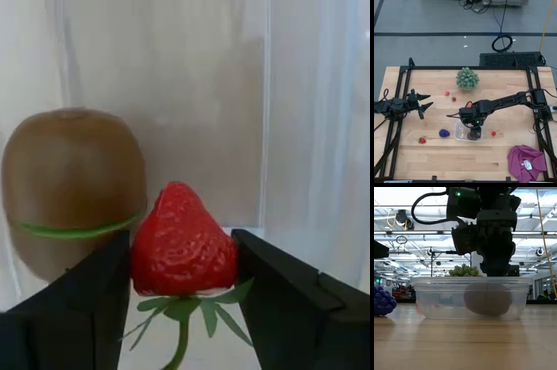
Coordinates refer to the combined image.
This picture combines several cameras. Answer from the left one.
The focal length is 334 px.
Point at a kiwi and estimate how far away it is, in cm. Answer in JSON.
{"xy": [76, 183], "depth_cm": 10.5}
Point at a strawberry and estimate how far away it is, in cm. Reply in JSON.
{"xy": [183, 244], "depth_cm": 9.0}
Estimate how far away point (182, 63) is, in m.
0.13
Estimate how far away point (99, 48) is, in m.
0.14
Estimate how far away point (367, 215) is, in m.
0.12
